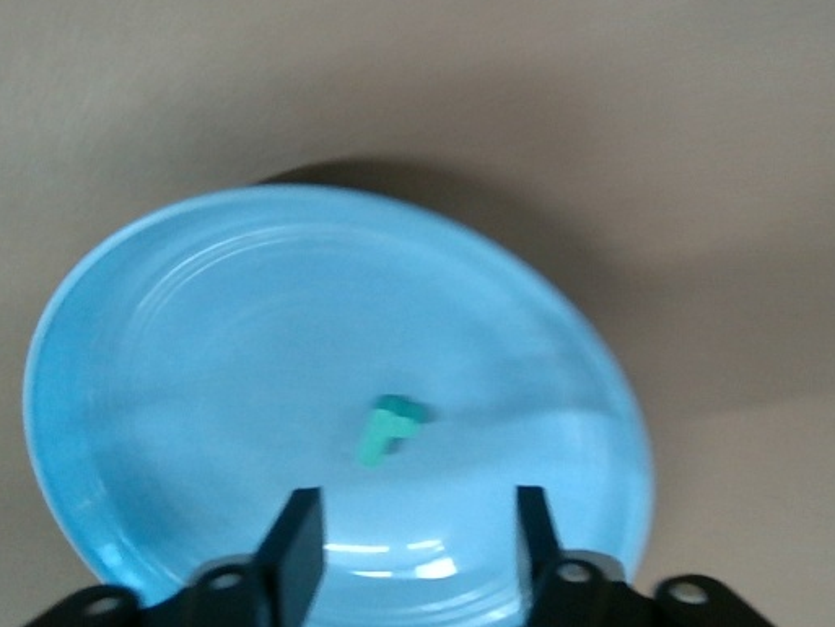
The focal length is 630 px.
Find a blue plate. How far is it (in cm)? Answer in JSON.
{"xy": [214, 360], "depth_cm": 20.4}
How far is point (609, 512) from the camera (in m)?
0.198
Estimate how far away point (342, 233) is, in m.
0.178
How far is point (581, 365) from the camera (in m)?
0.179
